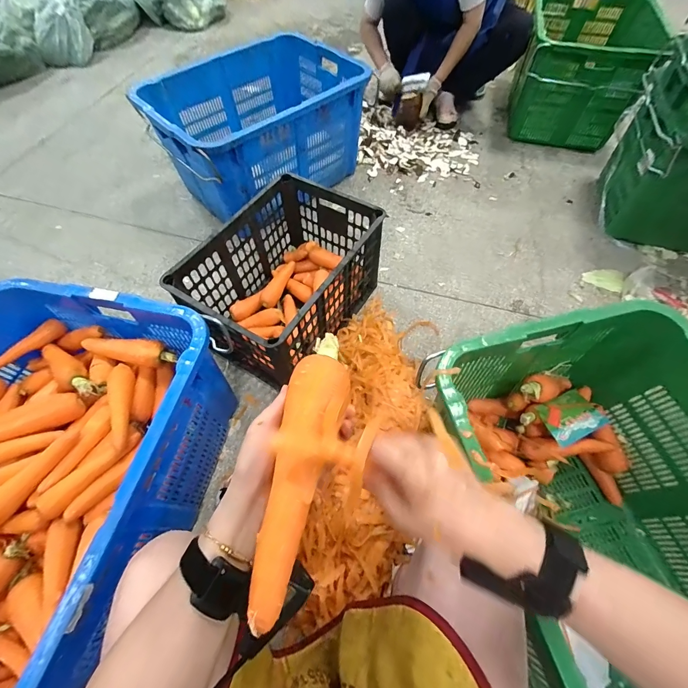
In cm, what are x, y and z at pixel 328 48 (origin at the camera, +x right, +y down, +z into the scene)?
(-5.7, -105.4, 118.1)

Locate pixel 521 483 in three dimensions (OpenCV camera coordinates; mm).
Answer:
(394, 308, 732)

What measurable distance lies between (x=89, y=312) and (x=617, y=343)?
3.665ft

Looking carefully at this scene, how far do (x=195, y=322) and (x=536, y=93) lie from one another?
162.3cm

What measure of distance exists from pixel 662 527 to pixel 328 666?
2.452 ft

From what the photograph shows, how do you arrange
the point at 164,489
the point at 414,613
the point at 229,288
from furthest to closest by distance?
the point at 229,288 → the point at 164,489 → the point at 414,613

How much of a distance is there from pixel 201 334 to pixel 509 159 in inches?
60.66

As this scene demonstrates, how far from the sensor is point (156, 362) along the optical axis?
0.665 metres

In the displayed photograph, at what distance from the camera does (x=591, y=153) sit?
144.1cm

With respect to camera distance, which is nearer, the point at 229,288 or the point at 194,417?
the point at 194,417

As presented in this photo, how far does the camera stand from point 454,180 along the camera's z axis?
1399 mm

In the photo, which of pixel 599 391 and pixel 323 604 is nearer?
pixel 323 604

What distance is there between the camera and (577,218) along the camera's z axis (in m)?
1.279

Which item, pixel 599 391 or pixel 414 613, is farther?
pixel 599 391

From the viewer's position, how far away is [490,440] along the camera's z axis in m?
0.753

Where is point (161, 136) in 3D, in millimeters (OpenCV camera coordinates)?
(-584, -665, 1057)

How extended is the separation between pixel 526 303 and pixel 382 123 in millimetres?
1075

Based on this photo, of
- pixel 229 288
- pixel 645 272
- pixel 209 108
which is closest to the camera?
pixel 229 288

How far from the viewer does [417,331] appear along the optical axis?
1.031 metres

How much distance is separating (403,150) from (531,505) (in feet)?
4.745

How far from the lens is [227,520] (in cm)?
26.8

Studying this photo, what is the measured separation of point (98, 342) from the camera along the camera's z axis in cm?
69.9

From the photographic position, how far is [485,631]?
30.1cm
